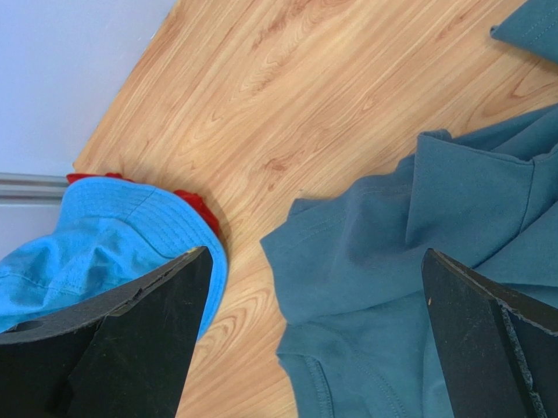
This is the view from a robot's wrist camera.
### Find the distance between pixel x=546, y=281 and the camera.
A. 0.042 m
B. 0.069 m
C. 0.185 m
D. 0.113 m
C.

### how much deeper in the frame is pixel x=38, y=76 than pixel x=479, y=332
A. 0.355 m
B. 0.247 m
A.

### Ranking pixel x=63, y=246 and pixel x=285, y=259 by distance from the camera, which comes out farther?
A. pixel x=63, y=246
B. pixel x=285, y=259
A.

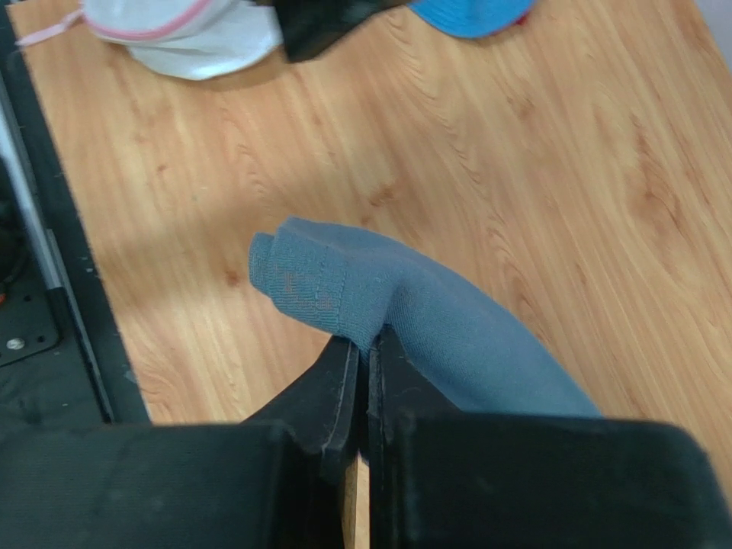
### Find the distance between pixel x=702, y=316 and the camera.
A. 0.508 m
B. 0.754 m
A.

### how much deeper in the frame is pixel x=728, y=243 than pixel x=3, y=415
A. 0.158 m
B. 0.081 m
B.

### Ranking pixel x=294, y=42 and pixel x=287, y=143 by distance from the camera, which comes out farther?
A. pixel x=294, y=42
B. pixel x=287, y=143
B.

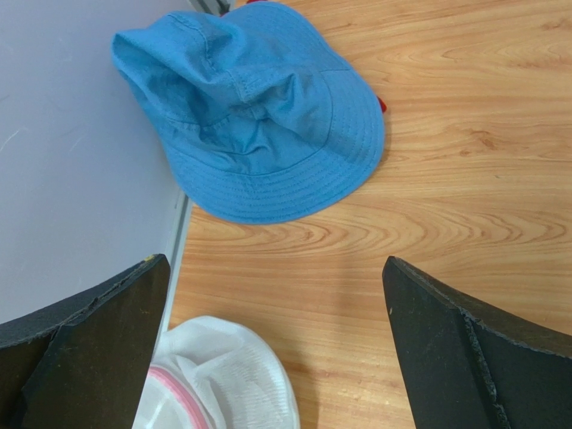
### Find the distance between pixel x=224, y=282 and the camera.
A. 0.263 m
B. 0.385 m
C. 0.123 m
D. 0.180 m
B.

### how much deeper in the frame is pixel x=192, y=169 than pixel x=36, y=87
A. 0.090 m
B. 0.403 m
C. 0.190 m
A.

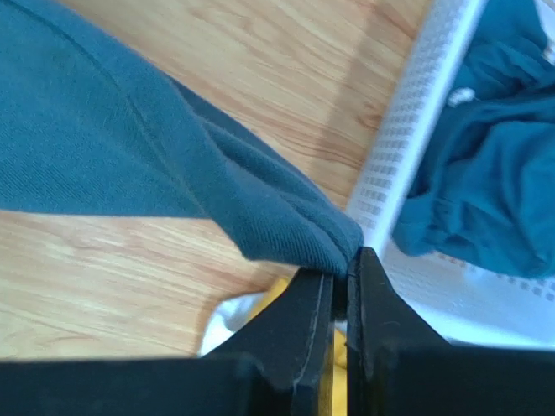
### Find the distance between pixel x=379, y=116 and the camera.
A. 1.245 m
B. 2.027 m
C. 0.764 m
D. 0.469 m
D.

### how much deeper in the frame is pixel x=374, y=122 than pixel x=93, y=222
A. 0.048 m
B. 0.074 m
B.

